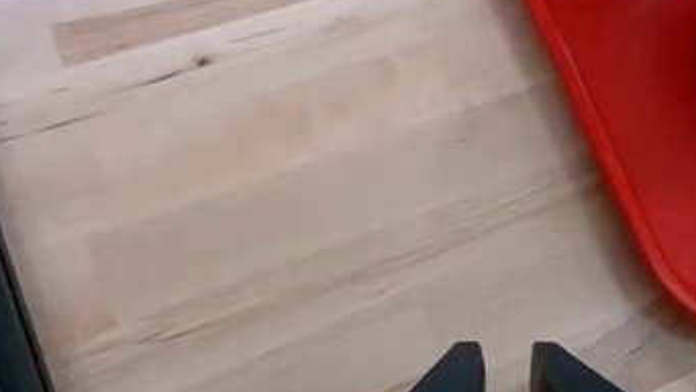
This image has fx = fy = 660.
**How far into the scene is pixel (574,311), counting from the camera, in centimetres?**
approximately 33.0 centimetres

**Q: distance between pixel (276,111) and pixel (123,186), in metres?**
approximately 0.084 metres

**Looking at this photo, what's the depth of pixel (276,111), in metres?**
approximately 0.360 metres

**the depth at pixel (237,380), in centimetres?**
approximately 31.9 centimetres

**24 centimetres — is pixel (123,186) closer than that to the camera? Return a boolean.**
false

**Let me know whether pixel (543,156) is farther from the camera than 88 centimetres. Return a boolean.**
false

